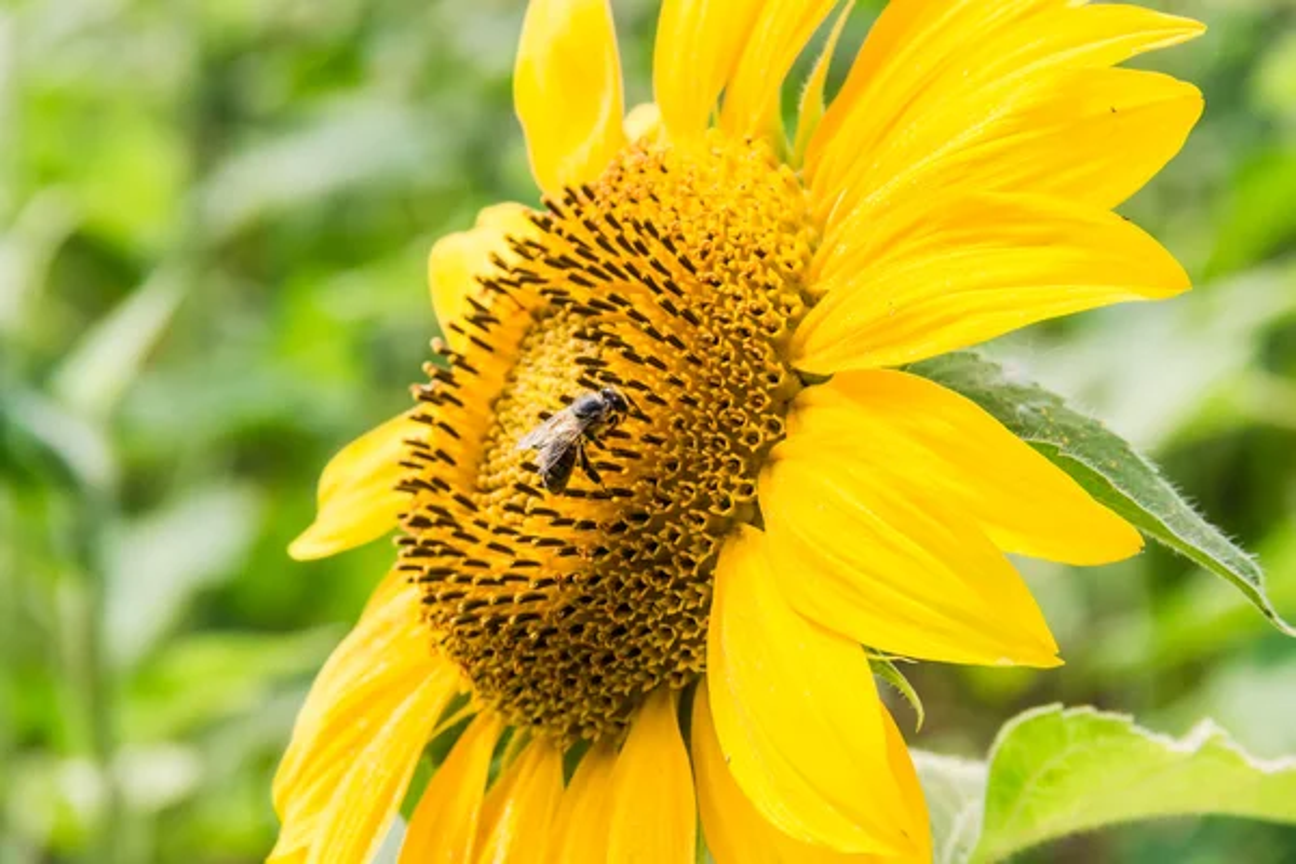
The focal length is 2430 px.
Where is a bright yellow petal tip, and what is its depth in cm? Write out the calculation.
Position in the image: (359, 491)
Opposite edges: (307, 560), (409, 413)
Size in pixels = √((409 - 307)² + (560 - 413)²) = 179 px
Real size ≈ 2.6 cm
Depth = focal length × real size / size in pixels = 2430 × 2.6 / 179 = 35.3 cm
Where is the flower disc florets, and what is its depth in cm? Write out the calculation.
Position in the image: (666, 469)
Opposite edges: (506, 716), (718, 137)
Size in pixels = √((718 - 506)² + (716 - 137)²) = 617 px
Real size ≈ 7.9 cm
Depth = focal length × real size / size in pixels = 2430 × 7.9 / 617 = 31.1 cm
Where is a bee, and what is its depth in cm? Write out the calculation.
Position in the image: (573, 435)
Opposite edges: (541, 480), (616, 389)
Size in pixels = √((616 - 541)² + (480 - 389)²) = 118 px
Real size ≈ 1.5 cm
Depth = focal length × real size / size in pixels = 2430 × 1.5 / 118 = 30.9 cm
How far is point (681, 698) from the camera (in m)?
0.306
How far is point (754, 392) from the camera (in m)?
0.300
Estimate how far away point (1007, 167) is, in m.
0.283
